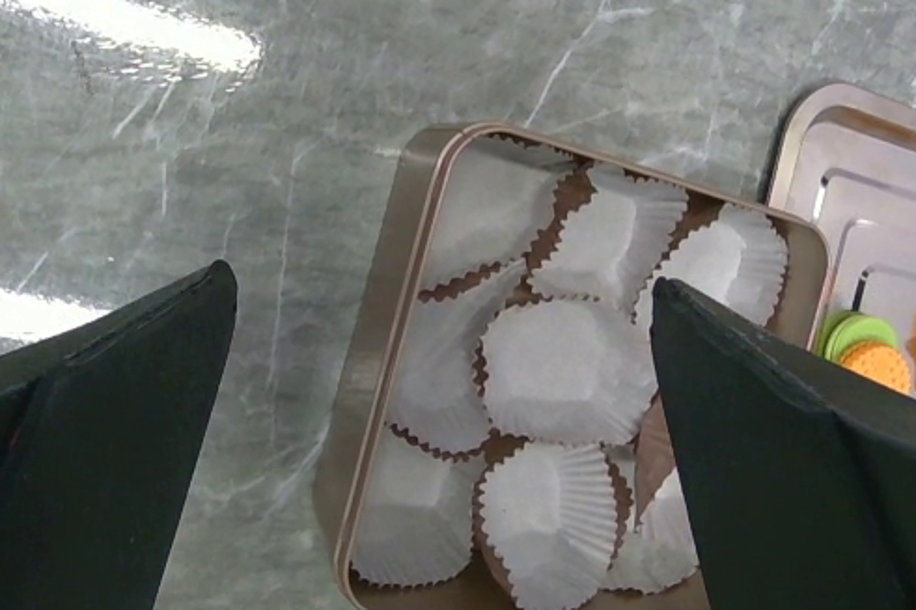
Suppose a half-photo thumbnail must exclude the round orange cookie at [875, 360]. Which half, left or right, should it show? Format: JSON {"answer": "left"}
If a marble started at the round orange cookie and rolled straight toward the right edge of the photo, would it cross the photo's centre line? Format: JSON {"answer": "no"}
